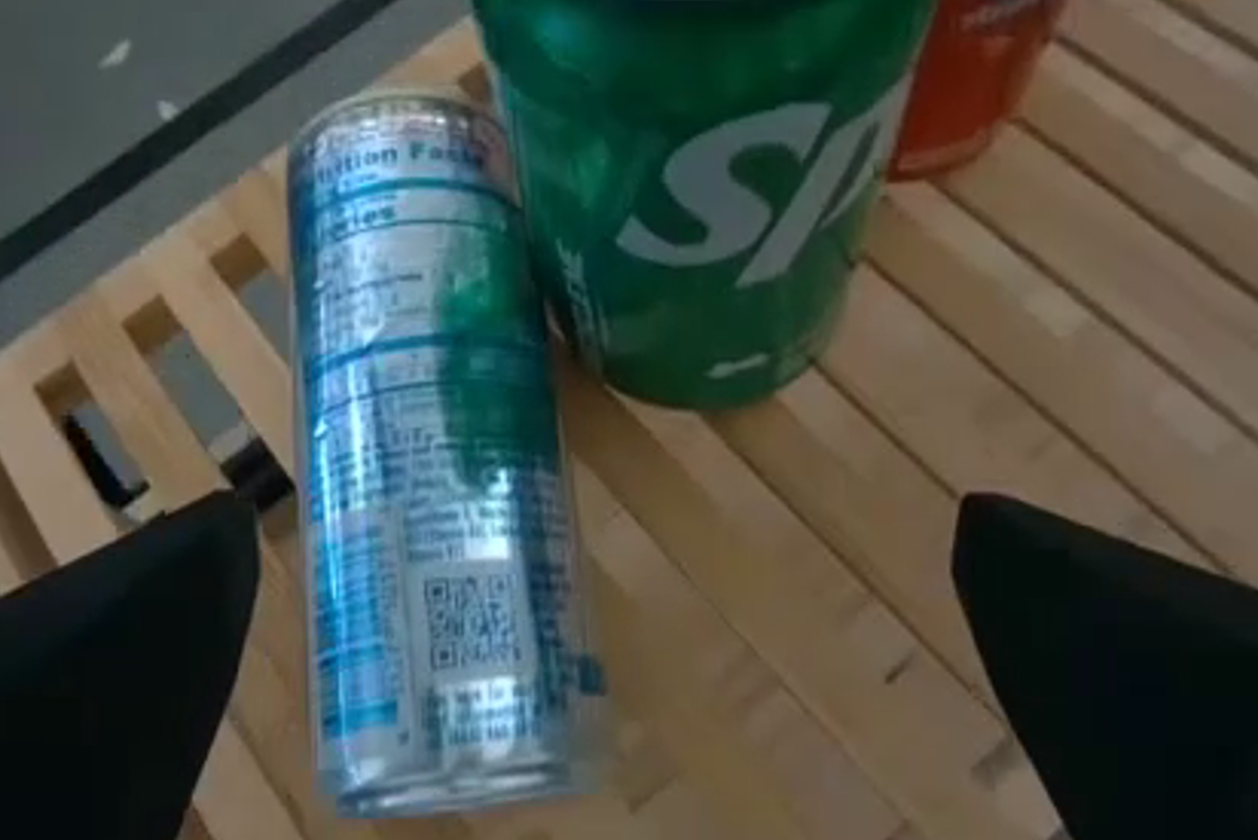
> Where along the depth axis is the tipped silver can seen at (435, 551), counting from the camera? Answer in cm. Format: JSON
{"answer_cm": 16.7}
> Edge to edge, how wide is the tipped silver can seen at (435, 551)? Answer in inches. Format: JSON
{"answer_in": 1.9}
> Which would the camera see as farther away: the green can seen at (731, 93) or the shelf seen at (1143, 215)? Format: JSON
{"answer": "shelf"}
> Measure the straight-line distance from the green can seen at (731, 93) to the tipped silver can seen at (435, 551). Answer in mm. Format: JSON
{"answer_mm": 89}
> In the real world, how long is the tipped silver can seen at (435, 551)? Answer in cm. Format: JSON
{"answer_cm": 13.4}
